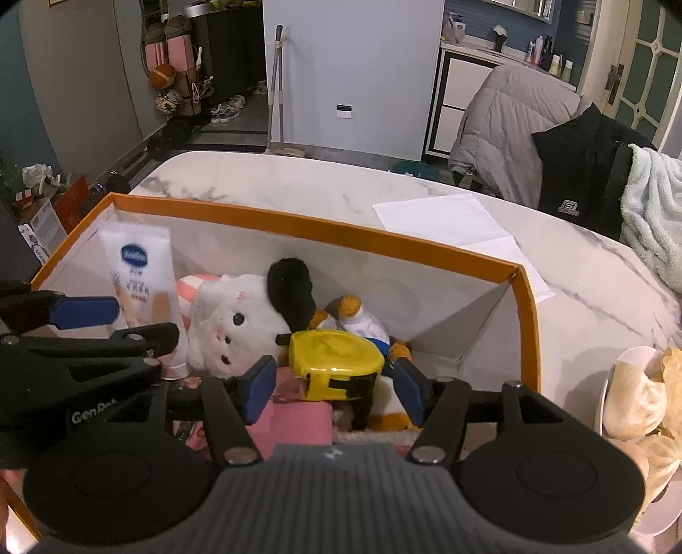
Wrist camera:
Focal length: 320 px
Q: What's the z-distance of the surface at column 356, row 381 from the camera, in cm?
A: 14.7 centimetres
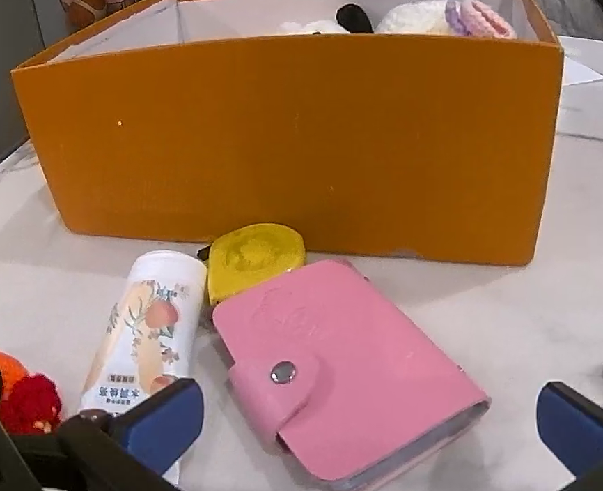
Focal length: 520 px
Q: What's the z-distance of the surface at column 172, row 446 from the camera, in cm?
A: 11.1 centimetres
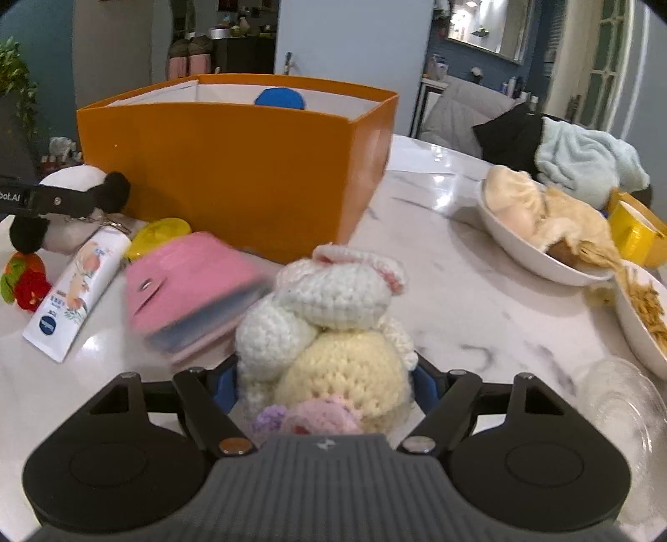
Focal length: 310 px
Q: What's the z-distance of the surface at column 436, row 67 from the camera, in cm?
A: 167.4 centimetres
